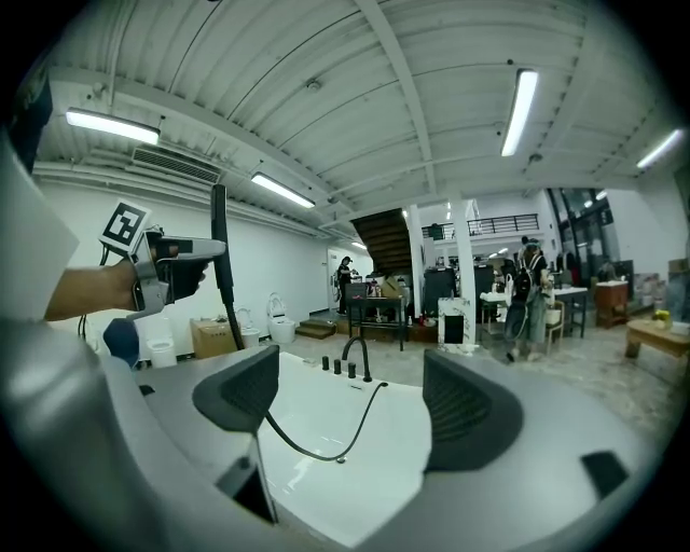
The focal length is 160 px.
[INFO] deeper object, the point at x=444, y=167 vs the point at x=271, y=287: the point at x=271, y=287
[INFO] the point at x=208, y=291 z distance from camera: 220cm
[INFO] the point at x=341, y=401 camera range: 81cm
[INFO] estimated depth of the point at x=315, y=319: 397cm
[INFO] depth to the point at x=320, y=185: 241cm
[INFO] estimated depth of the point at x=419, y=350: 227cm
